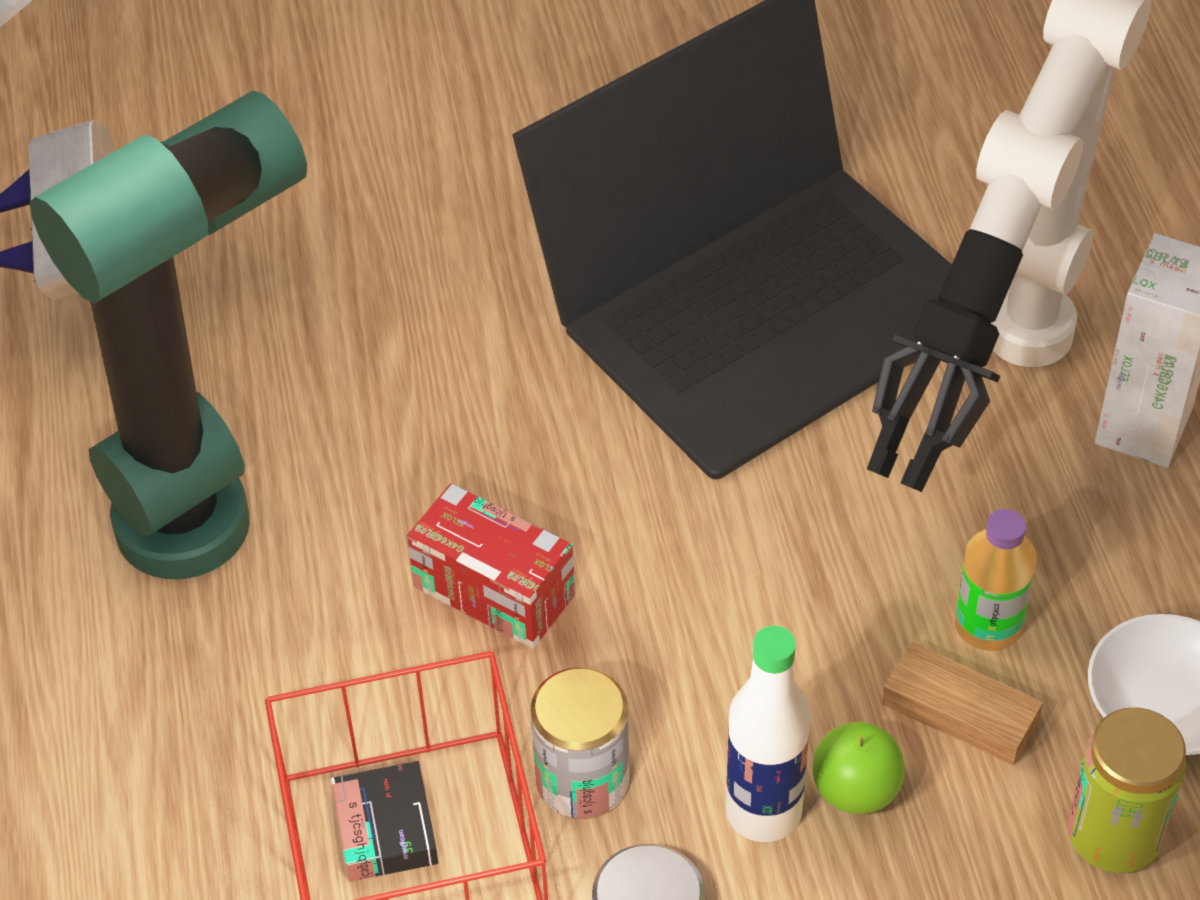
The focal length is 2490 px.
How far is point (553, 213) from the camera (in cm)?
218.7
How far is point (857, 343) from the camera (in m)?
2.229
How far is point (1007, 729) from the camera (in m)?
1.958
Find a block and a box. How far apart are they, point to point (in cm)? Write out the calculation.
Block: at (962, 703), depth ≈ 197.4 cm
Box: at (384, 821), depth ≈ 191.7 cm
Offset in the image plane ≈ 46.2 cm
Depth offset = 197.4 - 191.7 = 5.7 cm
Distance = √(offset in the image plane² + depth offset²) = √(46.2² + 5.7²) = 46.6 cm
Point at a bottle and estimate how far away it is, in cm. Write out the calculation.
Position in the image: (996, 583)
Edges: (962, 573), (1031, 585)
Size in pixels = √((1031 - 962)² + (585 - 573)²) = 70 px
Real size ≈ 5.5 cm
Distance from the camera = focal length × real size / size in pixels = 2490 × 5.5 / 70 = 195.6 cm
